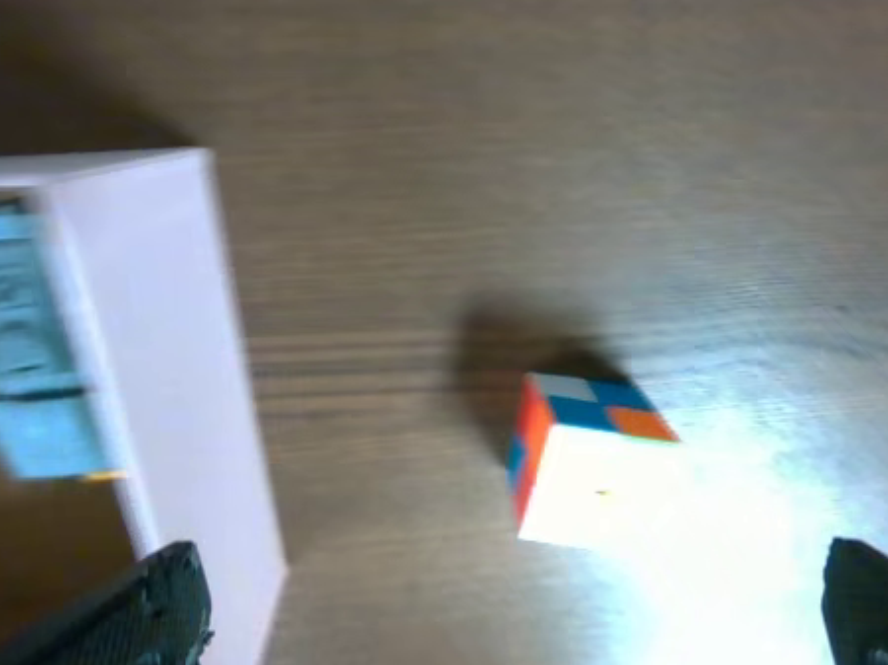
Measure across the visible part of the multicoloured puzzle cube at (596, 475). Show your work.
Actual span ≈ 6.7 cm
Endpoints: (588, 548), (608, 381)
Span in the image = √((608 - 588)² + (548 - 381)²) = 168 px
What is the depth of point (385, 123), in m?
0.232
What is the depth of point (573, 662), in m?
0.330
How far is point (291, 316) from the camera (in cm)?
25.3
